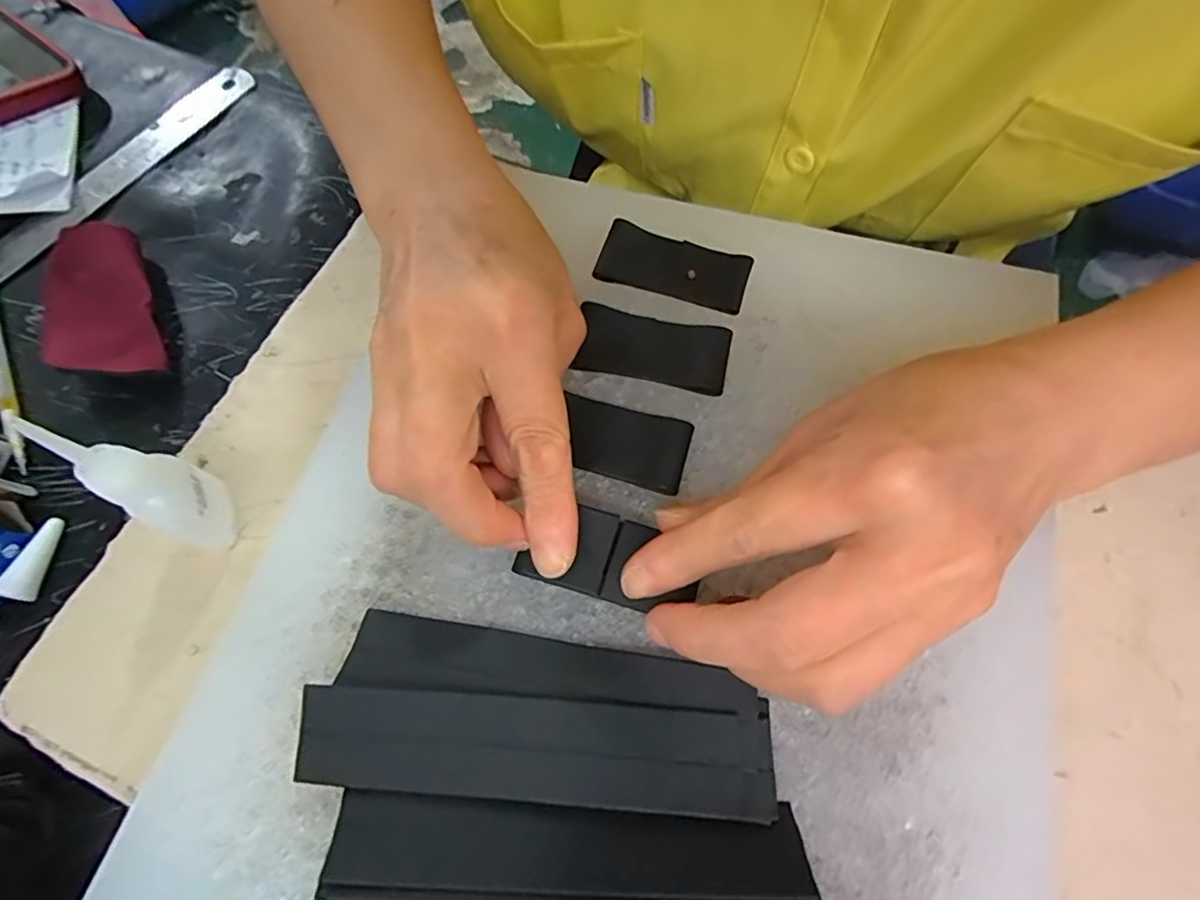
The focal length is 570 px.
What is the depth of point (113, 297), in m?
0.280
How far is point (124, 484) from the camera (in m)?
0.177
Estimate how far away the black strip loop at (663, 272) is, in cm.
23.3
